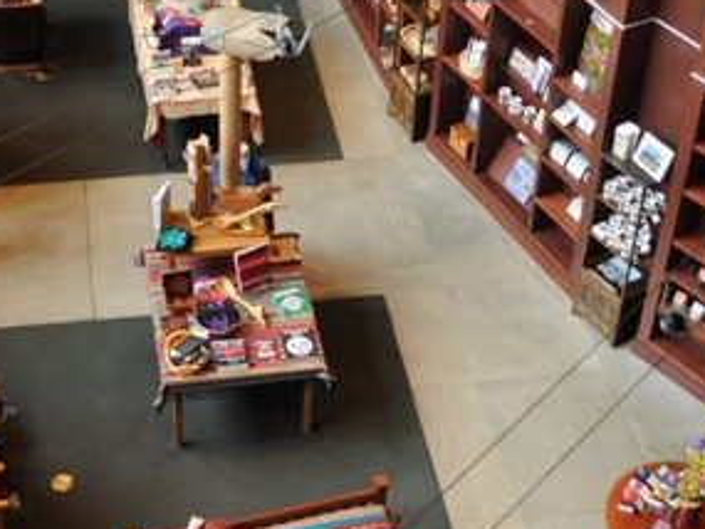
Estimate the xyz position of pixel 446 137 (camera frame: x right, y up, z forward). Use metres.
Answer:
(0.71, 0.97, 11.27)

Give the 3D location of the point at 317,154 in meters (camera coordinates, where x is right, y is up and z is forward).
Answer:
(-0.27, 0.85, 11.28)

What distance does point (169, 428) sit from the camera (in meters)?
9.09

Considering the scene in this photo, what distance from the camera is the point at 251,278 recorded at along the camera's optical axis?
364 inches

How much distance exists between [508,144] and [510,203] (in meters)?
0.44

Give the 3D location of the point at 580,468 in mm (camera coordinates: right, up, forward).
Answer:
(1332, -1198, 8972)

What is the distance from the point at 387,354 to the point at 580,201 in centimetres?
162

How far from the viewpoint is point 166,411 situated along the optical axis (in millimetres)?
9231

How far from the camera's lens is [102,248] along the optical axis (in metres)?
10.3

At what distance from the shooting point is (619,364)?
9.68 m

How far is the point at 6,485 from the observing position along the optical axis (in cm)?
853

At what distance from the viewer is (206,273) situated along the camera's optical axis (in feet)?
30.7

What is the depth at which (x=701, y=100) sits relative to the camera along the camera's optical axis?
27.6 ft

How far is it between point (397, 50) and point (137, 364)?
3.49m

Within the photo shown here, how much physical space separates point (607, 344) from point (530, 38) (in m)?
2.19

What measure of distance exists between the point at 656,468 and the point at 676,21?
8.41 ft

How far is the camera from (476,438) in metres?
9.11

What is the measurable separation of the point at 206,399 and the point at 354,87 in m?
3.64
